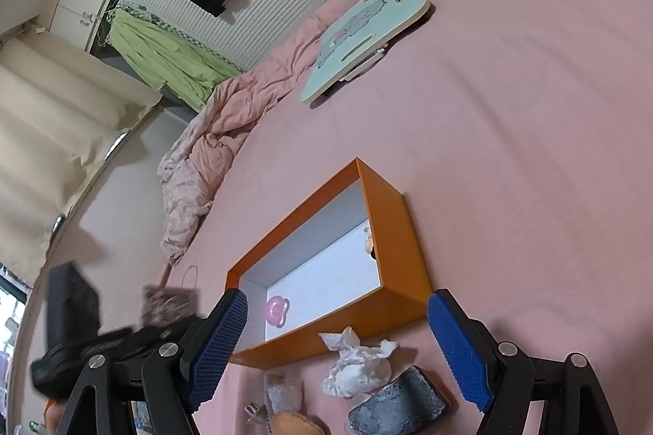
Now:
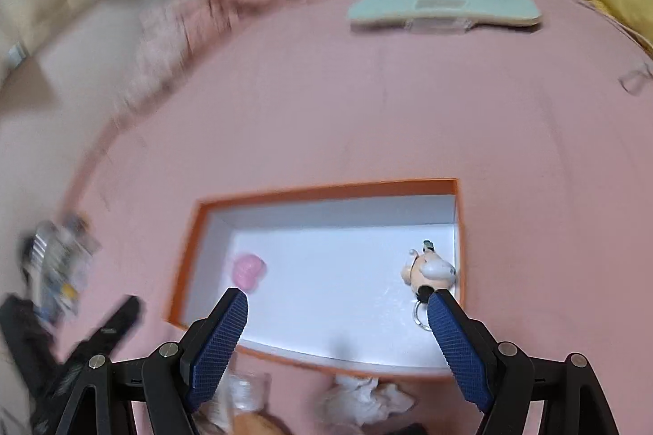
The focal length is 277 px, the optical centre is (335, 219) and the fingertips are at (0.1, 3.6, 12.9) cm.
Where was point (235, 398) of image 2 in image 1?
[274, 406]
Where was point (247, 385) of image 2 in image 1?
[283, 392]
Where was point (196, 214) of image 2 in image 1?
[228, 281]
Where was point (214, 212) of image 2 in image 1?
[242, 276]
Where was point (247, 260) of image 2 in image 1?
[272, 300]
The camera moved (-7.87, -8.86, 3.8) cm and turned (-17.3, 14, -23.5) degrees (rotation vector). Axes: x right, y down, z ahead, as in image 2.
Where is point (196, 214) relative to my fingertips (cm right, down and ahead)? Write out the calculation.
Match in image 1: (228, 281)
Lens distortion: small
Corrected for the turn = (228, 281) rotated by (17.3, -14, 23.5) degrees = (140, 131)
Shift in y = 131 - 214 = -83 px
Pixels from centre = 131 - 219 = -88 px
Depth = (focal length * move down - pixels from centre * move ahead) / shift = (277 * (-8.86) - (-88) * 3.8) / (-83) = (-2454.22 - (-334.4)) / (-83) = -2119.82 / (-83) = 25.5 cm
Right of the camera: about -14.0 cm
Down from the camera: about -0.5 cm
From the fingertips = (right, down, depth) - fingertips = (-14.0, -0.5, 25.5) - (0.1, 3.6, 12.9) = (-14.1, -4.1, 12.6) cm
Between the fingers? no
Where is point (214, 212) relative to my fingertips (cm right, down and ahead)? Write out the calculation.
Match in image 1: (242, 276)
Lens distortion: small
Corrected for the turn = (242, 276) rotated by (17.3, -14, 23.5) degrees = (159, 133)
Shift in y = 133 - 212 = -79 px
Pixels from centre = 133 - 219 = -86 px
Depth = (focal length * move down - pixels from centre * move ahead) / shift = (277 * (-8.86) - (-86) * 3.8) / (-79) = (-2454.22 - (-326.8)) / (-79) = -2127.42 / (-79) = 26.9 cm
Right of the camera: about -12.6 cm
Down from the camera: about -0.8 cm
From the fingertips = (right, down, depth) - fingertips = (-12.6, -0.8, 26.9) - (0.1, 3.6, 12.9) = (-12.7, -4.4, 14.0) cm
Between the fingers? no
